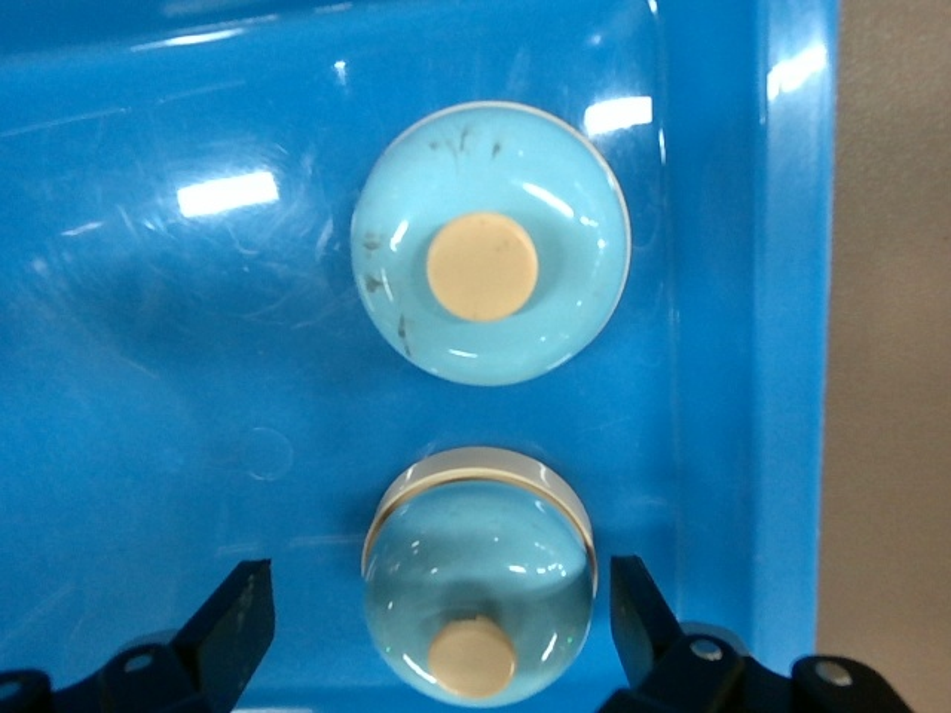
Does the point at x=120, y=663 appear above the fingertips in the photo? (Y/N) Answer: N
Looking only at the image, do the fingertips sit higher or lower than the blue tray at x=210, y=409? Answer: lower
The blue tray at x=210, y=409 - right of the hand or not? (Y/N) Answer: N
